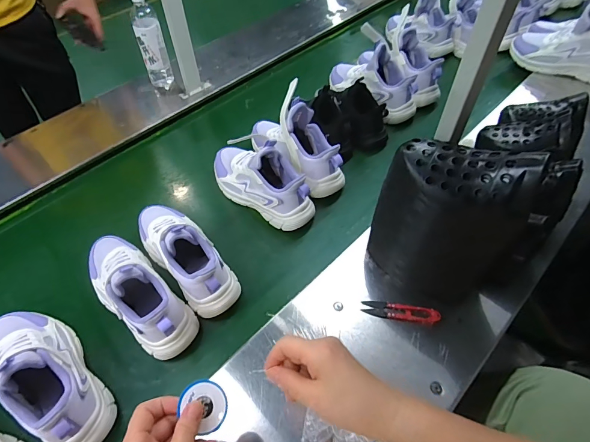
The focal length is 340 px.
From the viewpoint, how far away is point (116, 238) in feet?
1.860

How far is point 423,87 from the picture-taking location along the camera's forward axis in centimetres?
77.9

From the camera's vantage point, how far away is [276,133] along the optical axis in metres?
0.697

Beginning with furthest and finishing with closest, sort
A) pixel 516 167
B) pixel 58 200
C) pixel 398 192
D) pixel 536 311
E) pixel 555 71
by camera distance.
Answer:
pixel 536 311
pixel 555 71
pixel 58 200
pixel 398 192
pixel 516 167

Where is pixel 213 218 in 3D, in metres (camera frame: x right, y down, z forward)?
(-0.159, -0.004, 0.647)

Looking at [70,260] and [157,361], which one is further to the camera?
[70,260]

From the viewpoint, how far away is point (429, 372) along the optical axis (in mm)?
456

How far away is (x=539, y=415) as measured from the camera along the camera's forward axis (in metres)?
0.475

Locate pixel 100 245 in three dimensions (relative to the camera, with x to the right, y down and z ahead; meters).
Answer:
(-0.332, 0.041, 0.550)

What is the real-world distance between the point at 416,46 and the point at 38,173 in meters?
1.325

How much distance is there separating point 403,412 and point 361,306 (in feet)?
0.755

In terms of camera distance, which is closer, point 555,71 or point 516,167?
point 516,167

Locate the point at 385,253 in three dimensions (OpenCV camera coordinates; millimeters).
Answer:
(132, 48, 523)

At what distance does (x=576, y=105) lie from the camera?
60.1 cm

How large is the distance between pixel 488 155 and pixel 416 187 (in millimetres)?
79

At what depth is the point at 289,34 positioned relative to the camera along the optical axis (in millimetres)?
1047

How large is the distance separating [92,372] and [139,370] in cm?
6.8

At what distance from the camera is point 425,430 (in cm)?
28.0

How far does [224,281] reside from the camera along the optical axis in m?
0.506

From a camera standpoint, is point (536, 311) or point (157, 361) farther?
point (536, 311)

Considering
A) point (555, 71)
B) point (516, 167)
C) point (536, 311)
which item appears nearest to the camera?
point (516, 167)

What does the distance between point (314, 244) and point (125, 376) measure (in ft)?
1.184

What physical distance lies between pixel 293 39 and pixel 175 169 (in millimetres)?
536
